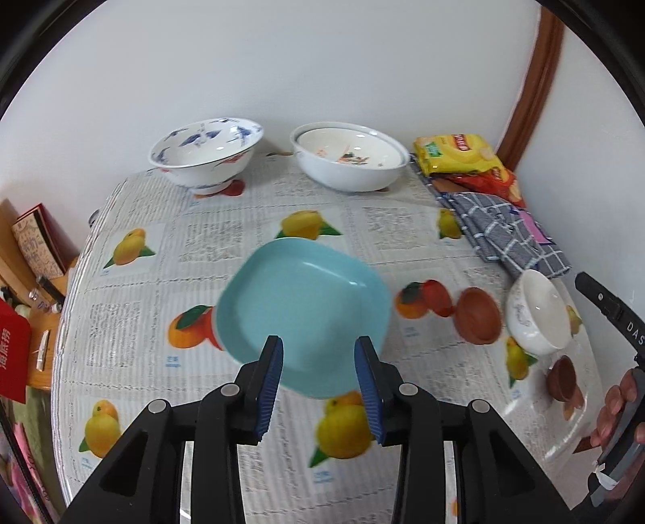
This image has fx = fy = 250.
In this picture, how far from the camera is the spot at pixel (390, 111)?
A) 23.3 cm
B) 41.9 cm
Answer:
B) 41.9 cm
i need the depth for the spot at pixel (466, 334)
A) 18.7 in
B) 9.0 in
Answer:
B) 9.0 in
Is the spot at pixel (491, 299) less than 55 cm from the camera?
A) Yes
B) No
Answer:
A) Yes
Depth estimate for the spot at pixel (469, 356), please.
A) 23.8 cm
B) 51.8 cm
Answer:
A) 23.8 cm
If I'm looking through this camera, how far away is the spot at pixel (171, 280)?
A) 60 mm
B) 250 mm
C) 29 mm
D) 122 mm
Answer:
B) 250 mm
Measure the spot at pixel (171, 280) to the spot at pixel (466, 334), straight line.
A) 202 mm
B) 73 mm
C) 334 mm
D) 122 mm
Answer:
C) 334 mm
